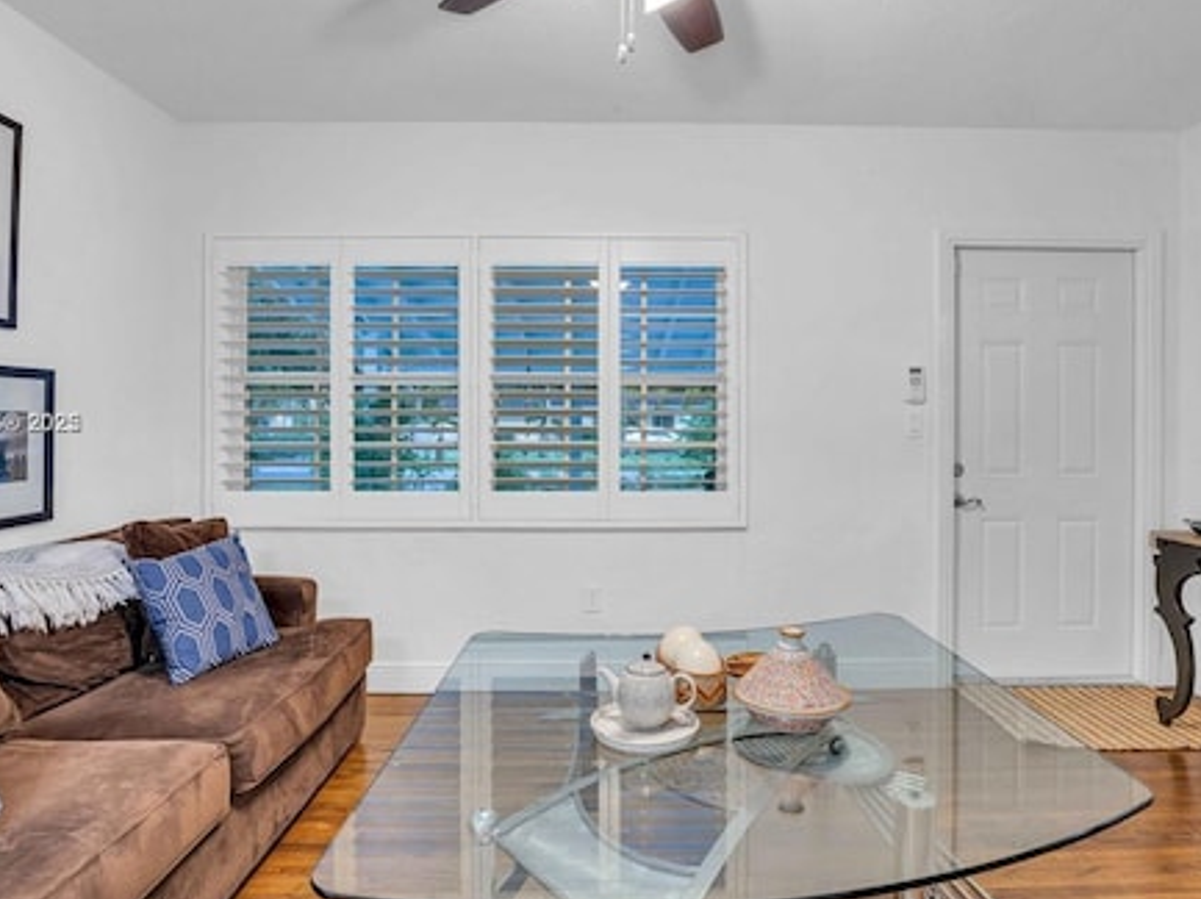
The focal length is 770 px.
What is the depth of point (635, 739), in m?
1.647
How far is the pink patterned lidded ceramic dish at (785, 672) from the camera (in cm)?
162.7
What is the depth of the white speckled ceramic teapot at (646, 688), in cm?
163.8
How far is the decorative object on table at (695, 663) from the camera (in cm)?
181.9
